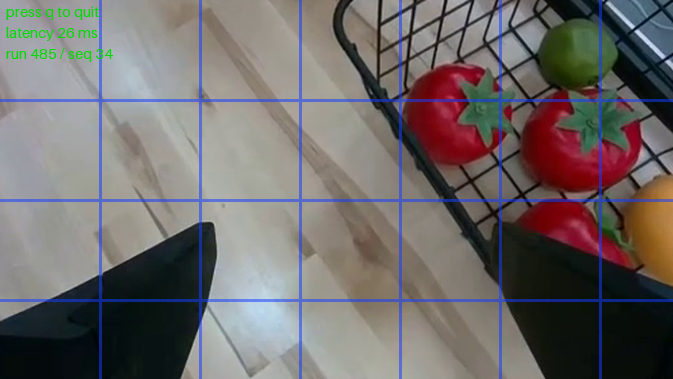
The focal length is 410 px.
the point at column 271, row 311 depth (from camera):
296 millimeters
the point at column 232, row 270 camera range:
302 millimeters
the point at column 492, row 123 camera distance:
257 millimeters
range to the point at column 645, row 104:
319 millimeters
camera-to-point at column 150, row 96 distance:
328 millimeters
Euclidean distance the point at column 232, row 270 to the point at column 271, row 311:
41 millimeters
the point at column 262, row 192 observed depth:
312 millimeters
